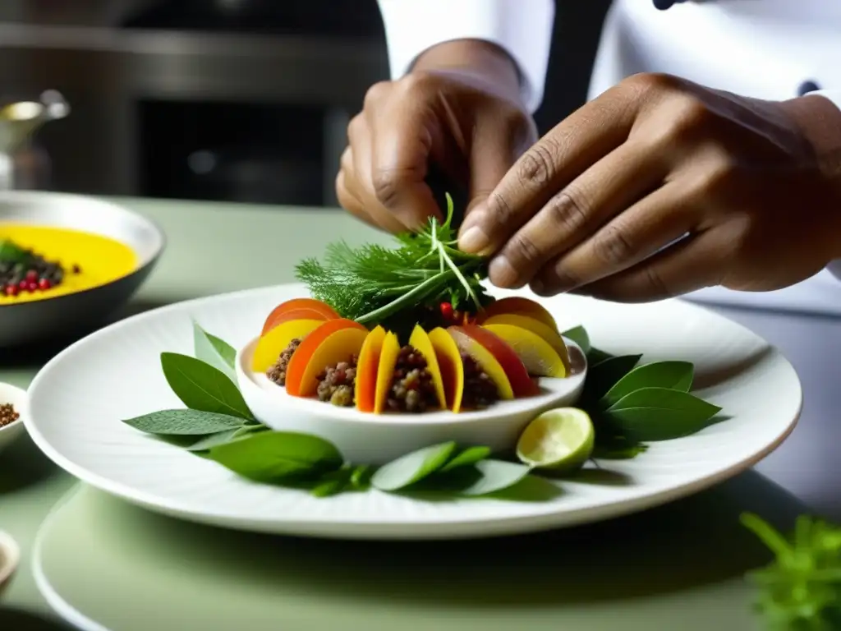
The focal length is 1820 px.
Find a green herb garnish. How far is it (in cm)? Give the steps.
Location: (397, 276)
Edge pixels: (299, 279), (485, 268)
Size in pixels = √((485 − 299)² + (279 − 268)²) = 186 px
Physical size ≈ 7.8 cm
Distance from the camera = focal length × physical size / size in pixels = 1820 × 7.8 / 186 = 76.3 cm
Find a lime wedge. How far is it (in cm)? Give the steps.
Location: (558, 440)
Edge pixels: (517, 454), (592, 427)
Size in pixels = √((592 − 517)² + (454 − 427)²) = 80 px
Physical size ≈ 2.9 cm
Distance from the camera = focal length × physical size / size in pixels = 1820 × 2.9 / 80 = 66.0 cm
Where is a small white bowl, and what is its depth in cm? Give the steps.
Location: (395, 425)
Edge pixels: (256, 415), (580, 394)
Size in pixels = √((580 − 256)² + (415 − 394)²) = 325 px
Physical size ≈ 12.0 cm
Distance from the camera = focal length × physical size / size in pixels = 1820 × 12.0 / 325 = 67.2 cm
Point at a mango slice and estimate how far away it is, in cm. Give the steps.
Location: (536, 329)
Edge pixels: (492, 315), (568, 351)
Size in pixels = √((568 − 492)² + (351 − 315)²) = 84 px
Physical size ≈ 3.4 cm
Distance from the camera = focal length × physical size / size in pixels = 1820 × 3.4 / 84 = 73.7 cm
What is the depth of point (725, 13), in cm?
97.9
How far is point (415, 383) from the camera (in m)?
0.681
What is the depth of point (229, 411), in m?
0.723
